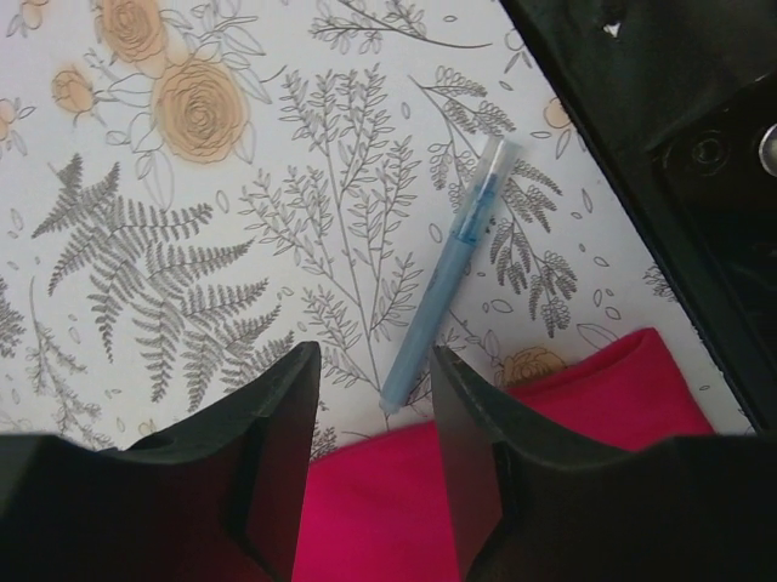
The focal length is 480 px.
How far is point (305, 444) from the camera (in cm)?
11.8
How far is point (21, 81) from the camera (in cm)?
20.0
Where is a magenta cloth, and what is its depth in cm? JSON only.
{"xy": [583, 412], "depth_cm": 17.6}
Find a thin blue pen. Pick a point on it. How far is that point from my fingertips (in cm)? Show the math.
Where the fingertips would meet: at (374, 353), depth ≈ 14.9 cm
Thin blue pen: at (452, 267), depth ≈ 18.0 cm
Forward = object depth − fingertip depth = 18.0 − 14.9 = 3.1 cm
Right of the fingertips ≈ 2.9 cm
Down from the fingertips ≈ -2.9 cm
Straight-line distance = √(forward² + right² + down²) = √(3.1² + 2.9² + (-2.9)²) = 5.1 cm
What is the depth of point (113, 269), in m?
0.22
